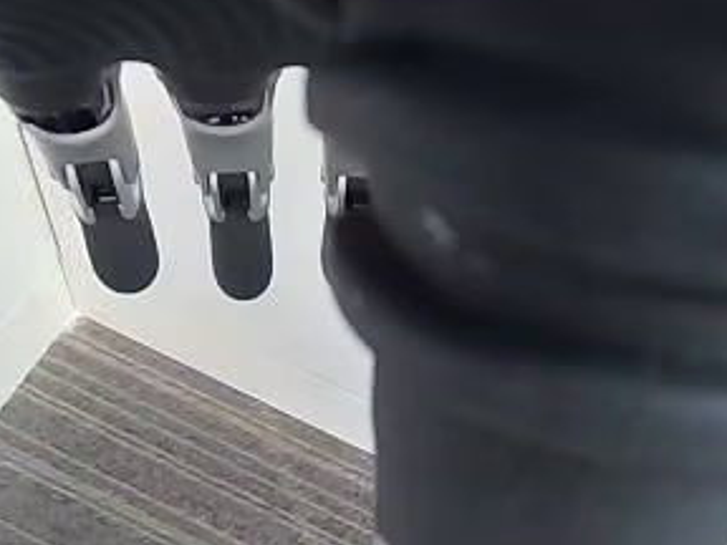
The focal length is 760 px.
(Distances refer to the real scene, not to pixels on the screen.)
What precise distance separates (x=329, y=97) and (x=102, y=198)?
9.7cm

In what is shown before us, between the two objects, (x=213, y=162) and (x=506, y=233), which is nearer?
(x=506, y=233)

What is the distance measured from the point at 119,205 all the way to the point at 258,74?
0.239 feet

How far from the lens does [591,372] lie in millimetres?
64

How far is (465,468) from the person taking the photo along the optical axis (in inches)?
2.74

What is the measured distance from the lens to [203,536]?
687mm

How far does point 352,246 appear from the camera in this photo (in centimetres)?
7.5

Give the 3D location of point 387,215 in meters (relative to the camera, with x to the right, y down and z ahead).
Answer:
(0.002, -0.005, 0.071)

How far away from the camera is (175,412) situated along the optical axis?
74.7 cm

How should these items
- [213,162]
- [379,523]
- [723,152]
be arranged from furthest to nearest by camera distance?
[213,162], [379,523], [723,152]

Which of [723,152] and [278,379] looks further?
[278,379]

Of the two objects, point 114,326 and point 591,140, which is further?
point 114,326

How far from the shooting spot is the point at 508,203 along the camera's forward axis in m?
0.062

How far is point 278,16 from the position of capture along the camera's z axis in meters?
0.080

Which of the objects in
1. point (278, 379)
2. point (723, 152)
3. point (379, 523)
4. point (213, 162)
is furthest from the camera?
point (278, 379)

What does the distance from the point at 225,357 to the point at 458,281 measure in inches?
26.54

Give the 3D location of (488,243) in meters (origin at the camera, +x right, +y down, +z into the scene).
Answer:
(0.010, -0.002, 0.064)

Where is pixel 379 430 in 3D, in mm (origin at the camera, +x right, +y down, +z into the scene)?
(2, 16, 79)

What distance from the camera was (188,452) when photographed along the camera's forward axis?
72.6 centimetres

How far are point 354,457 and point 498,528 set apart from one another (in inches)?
27.05

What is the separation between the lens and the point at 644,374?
6.3 cm

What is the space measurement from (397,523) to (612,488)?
0.023m
